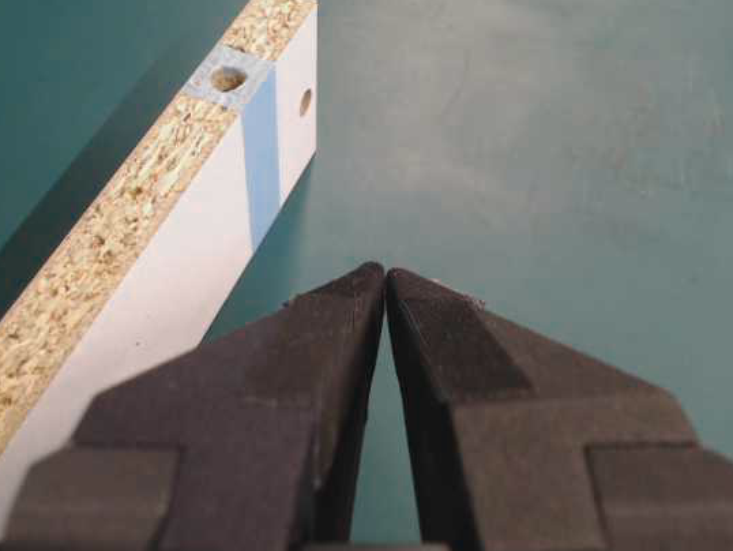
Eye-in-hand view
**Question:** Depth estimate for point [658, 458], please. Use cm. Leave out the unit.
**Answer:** 7.2

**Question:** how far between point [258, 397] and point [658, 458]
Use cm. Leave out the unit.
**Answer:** 3.5

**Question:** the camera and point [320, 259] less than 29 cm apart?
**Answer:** Yes.

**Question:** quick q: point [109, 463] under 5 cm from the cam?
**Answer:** No.

